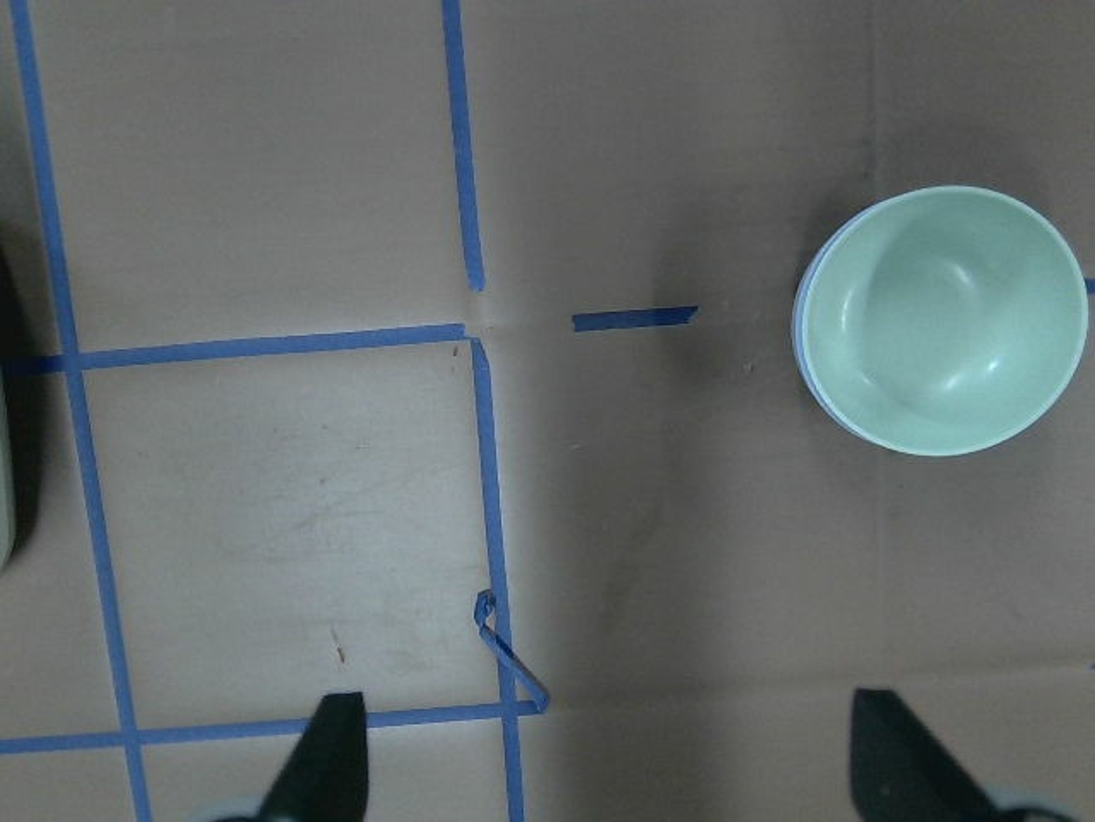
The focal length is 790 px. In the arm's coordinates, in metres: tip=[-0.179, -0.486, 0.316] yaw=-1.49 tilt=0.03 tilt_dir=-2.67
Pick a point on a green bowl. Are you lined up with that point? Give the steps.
Green bowl: pixel (945, 321)
Where the gripper would land: (565, 436)
Gap right in the image ≈ 0.221 m
Gap up in the image ≈ 0.066 m
Image right, in the arm's axes = (cos(yaw), sin(yaw)) = (cos(-1.49), sin(-1.49)) = (0.081, -0.997)
Image up, in the arm's axes = (-sin(yaw), cos(yaw)) = (0.997, 0.081)
Move = gap right · image right + gap up · image up = 0.221 · (0.081, -0.997) + 0.066 · (0.997, 0.081) = (0.084, -0.215) m
Goal = tip + move = (-0.179, -0.486) + (0.084, -0.215) = (-0.095, -0.701) m
Length of the move = √(0.084² + (-0.215)²) = 0.231 m
Lined up (within 0.02 m)? 0.231 ≥ 0.02, so no
